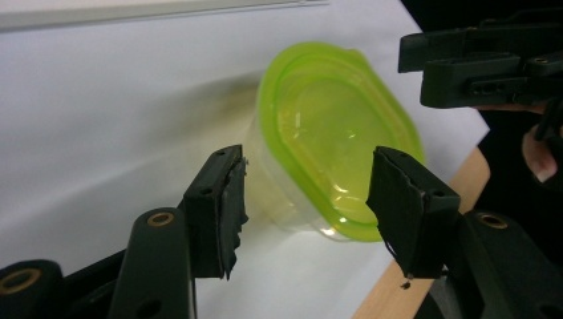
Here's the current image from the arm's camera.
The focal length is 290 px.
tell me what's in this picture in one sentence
a see-through plastic container with a green lid sits on a white surface between two black gripper fingers, with another black gripper-like thing at the upper right.

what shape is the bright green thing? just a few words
rounded rectangle

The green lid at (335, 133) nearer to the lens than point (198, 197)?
No

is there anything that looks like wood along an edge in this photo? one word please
yes

